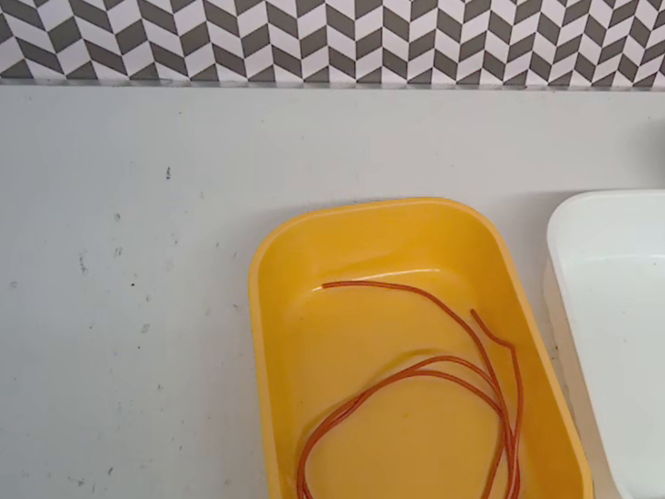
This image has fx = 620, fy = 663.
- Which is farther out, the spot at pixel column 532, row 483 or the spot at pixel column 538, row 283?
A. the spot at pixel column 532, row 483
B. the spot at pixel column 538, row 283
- B
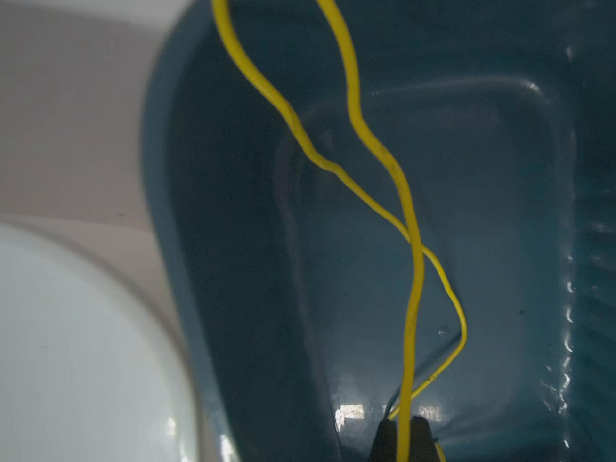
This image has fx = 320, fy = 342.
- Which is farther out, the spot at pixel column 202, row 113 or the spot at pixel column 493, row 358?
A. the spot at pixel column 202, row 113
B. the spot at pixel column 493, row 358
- B
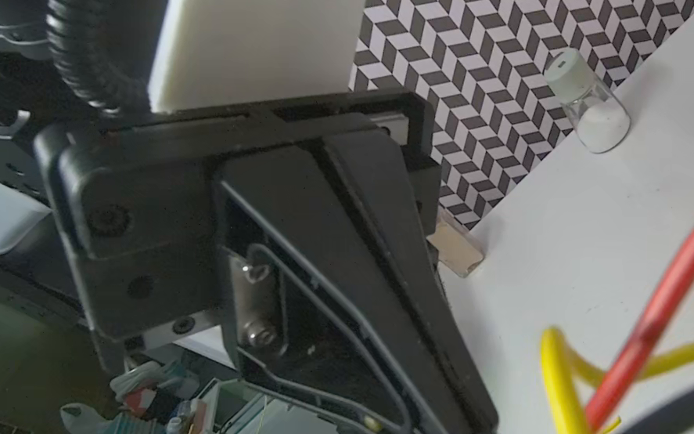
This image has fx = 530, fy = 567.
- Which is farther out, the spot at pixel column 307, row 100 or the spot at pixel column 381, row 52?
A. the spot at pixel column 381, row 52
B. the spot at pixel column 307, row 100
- A
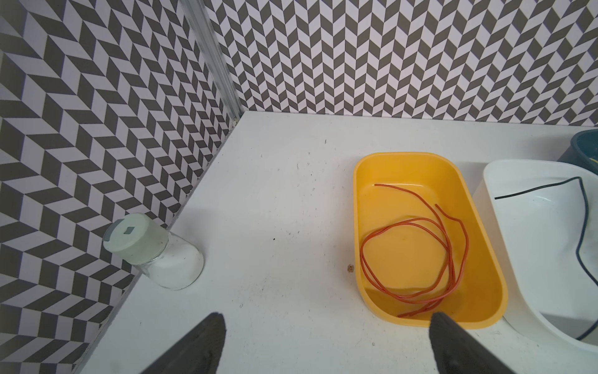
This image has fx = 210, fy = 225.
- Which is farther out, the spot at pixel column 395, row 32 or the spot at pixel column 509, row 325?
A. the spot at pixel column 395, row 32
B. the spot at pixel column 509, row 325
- A
